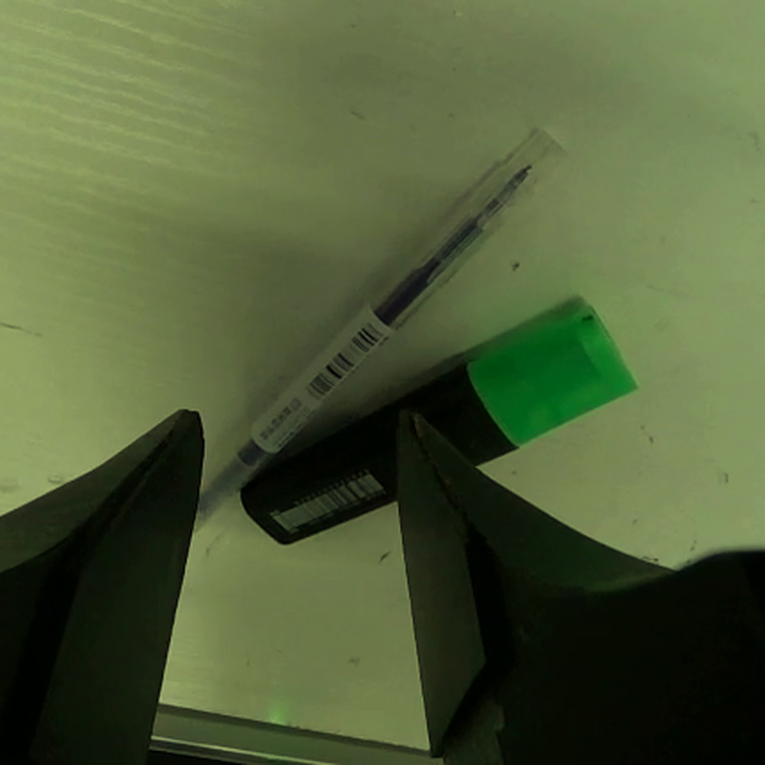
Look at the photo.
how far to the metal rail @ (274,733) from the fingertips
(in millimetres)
187 millimetres.
